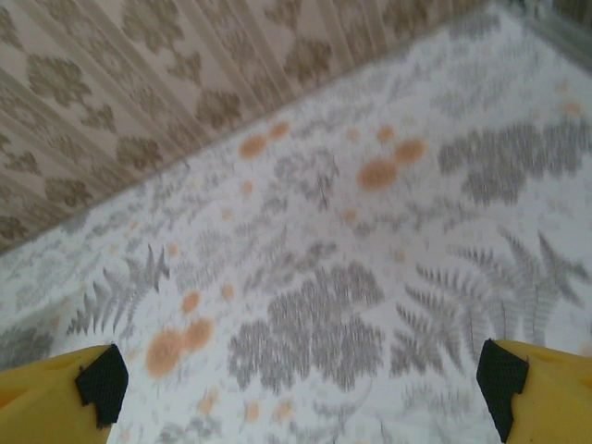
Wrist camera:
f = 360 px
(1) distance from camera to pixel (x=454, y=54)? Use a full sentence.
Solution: The distance from the camera to pixel (x=454, y=54) is 416 mm.
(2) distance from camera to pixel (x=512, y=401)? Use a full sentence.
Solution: The distance from the camera to pixel (x=512, y=401) is 81 mm.
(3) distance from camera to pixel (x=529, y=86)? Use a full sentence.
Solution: The distance from the camera to pixel (x=529, y=86) is 352 mm.
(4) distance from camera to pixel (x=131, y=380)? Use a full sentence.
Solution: The distance from the camera to pixel (x=131, y=380) is 363 mm.
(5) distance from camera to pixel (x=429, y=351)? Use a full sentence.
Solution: The distance from the camera to pixel (x=429, y=351) is 269 mm.
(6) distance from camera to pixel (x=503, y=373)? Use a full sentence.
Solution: The distance from the camera to pixel (x=503, y=373) is 84 mm.
